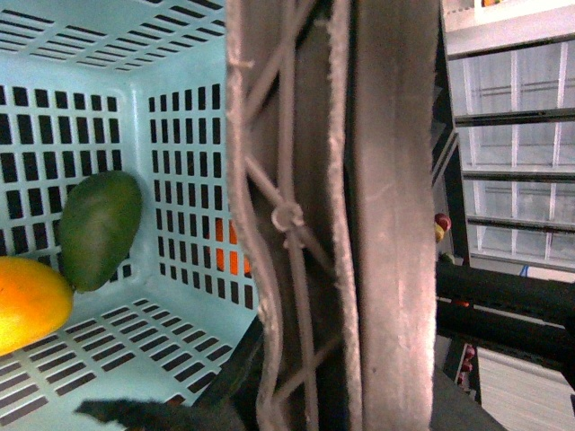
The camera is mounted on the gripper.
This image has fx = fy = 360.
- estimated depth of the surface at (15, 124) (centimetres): 25.8
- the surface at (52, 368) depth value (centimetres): 25.3
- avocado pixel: (97, 229)
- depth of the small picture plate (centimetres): not in this picture
